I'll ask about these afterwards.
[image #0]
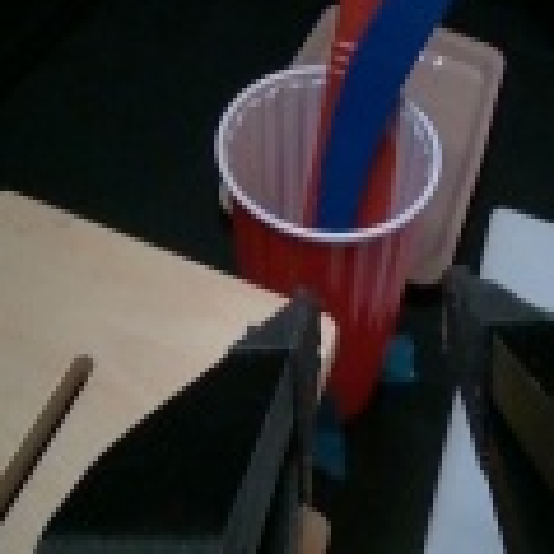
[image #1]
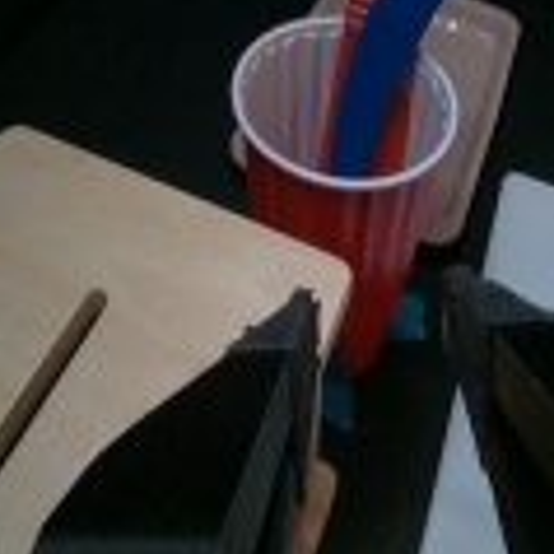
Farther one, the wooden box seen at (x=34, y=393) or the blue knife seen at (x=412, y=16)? blue knife
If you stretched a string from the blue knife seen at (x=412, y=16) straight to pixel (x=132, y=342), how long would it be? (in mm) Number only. 168
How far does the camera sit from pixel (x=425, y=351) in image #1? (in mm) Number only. 370
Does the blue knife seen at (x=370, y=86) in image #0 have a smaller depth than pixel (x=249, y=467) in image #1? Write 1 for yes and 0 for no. 0
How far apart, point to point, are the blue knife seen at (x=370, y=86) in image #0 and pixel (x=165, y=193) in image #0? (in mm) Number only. 183
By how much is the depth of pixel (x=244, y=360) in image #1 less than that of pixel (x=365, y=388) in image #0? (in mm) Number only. 242
